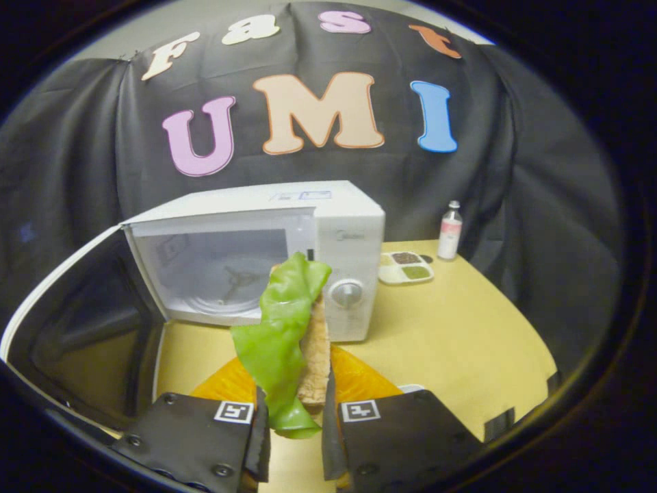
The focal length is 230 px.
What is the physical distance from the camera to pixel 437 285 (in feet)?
1.69

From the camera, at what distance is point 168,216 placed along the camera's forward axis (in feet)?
0.88

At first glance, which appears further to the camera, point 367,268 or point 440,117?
point 440,117

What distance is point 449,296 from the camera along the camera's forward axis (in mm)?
468

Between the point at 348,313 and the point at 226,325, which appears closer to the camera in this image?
the point at 348,313

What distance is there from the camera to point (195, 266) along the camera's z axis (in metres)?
0.47

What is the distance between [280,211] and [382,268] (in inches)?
15.32

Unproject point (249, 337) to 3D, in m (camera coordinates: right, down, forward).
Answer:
(-0.032, 0.044, 0.081)

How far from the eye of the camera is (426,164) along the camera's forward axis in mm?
633

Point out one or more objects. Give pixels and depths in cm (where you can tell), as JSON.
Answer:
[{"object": "sandwich", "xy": [293, 335], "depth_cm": 9.2}, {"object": "open microwave", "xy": [265, 253]}]

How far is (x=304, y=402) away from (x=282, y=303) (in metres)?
0.06

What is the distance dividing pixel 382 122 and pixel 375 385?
2.325ft

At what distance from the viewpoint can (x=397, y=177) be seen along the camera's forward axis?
0.65 metres

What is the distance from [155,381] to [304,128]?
77.4cm

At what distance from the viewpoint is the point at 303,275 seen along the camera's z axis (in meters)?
0.13

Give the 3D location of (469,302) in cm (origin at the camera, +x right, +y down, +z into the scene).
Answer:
(35.0, 14.7, 44.2)

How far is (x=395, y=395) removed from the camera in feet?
0.22

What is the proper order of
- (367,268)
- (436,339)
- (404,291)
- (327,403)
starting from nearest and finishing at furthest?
1. (327,403)
2. (367,268)
3. (436,339)
4. (404,291)
